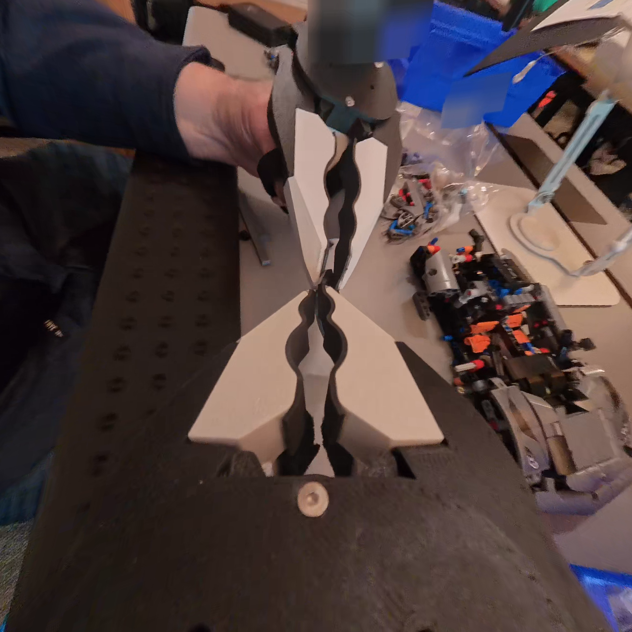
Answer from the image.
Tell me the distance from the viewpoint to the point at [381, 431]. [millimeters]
65
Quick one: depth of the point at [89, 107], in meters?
0.231
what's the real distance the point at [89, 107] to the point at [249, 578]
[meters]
0.347
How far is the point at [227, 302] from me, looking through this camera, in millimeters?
207
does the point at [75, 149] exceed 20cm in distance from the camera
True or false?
True
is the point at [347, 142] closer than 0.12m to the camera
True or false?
False
